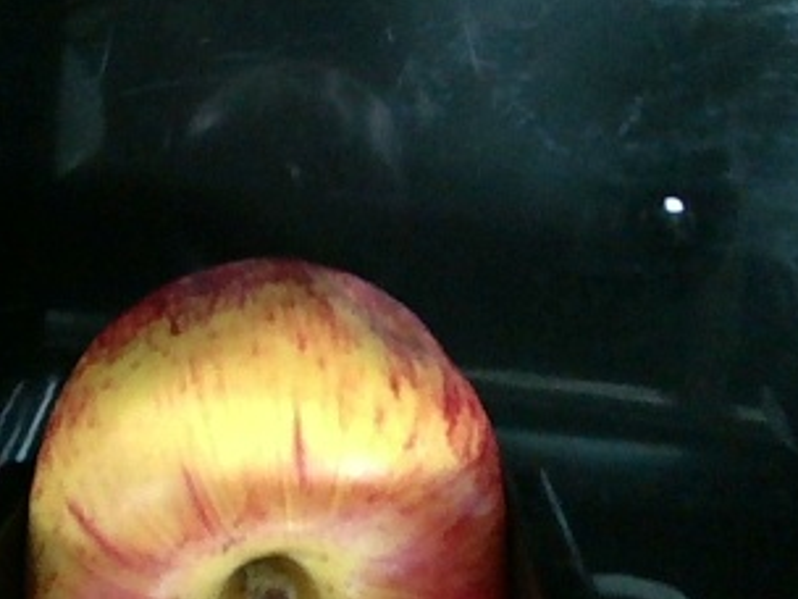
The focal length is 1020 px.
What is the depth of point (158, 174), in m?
0.212
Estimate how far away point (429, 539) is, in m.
0.127
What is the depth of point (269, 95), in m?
0.207
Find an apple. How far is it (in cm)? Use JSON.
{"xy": [271, 579], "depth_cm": 13.2}
